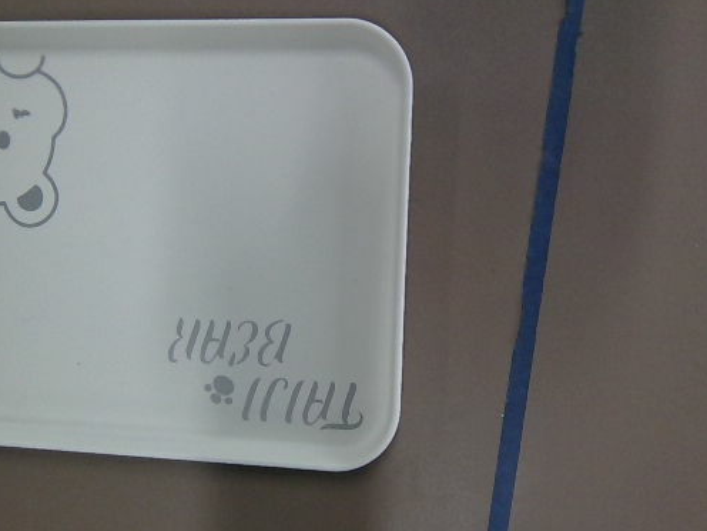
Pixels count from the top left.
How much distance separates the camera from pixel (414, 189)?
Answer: 13.1in
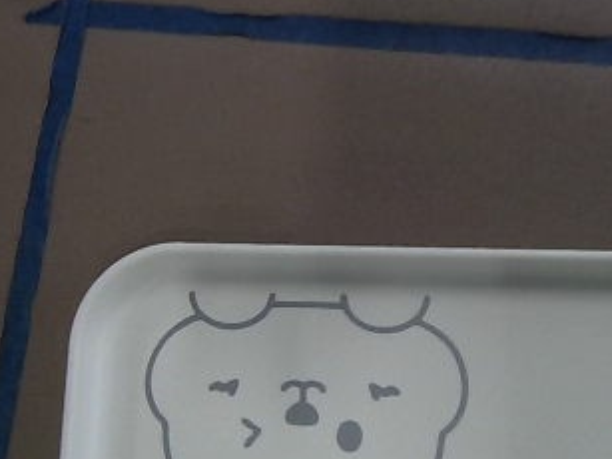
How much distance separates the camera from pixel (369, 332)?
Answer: 11.5in
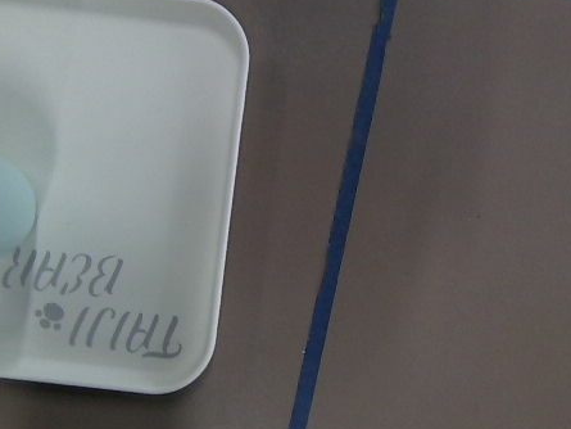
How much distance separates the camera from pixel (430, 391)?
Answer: 13.6in
